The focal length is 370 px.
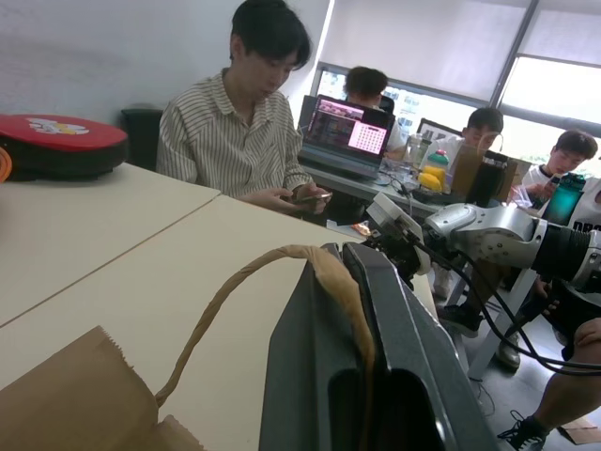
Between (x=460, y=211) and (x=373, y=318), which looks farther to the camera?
(x=460, y=211)

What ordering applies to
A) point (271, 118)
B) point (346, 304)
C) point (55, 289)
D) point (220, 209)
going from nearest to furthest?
point (346, 304)
point (55, 289)
point (220, 209)
point (271, 118)

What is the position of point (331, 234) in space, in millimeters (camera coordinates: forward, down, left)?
(751, 16, -66)

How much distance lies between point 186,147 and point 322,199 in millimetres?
371

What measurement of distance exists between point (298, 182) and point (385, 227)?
28.69 inches

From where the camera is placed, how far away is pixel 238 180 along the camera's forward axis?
1006mm

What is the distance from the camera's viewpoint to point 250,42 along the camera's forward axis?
87.0 centimetres

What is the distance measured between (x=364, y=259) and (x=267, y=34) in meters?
0.903

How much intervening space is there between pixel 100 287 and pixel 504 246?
0.454 metres

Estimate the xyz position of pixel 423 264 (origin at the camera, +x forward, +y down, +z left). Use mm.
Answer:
(445, 45, -149)

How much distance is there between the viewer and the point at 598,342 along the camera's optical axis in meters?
0.968

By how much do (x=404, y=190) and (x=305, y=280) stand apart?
4.136 ft

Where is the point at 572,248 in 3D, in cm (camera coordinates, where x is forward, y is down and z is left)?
(38.7, 2.3, -28.9)

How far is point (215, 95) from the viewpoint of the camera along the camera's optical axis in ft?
3.109

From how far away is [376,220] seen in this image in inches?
18.32

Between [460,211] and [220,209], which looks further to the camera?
[220,209]

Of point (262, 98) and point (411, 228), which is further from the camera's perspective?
point (262, 98)

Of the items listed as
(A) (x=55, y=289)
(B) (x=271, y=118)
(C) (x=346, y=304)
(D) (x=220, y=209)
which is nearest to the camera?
(C) (x=346, y=304)

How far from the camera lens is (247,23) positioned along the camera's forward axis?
0.860 meters

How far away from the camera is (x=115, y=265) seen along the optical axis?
0.455 meters

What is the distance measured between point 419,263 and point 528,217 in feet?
0.430

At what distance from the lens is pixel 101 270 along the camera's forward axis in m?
0.438

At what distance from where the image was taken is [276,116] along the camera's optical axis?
1.053 m
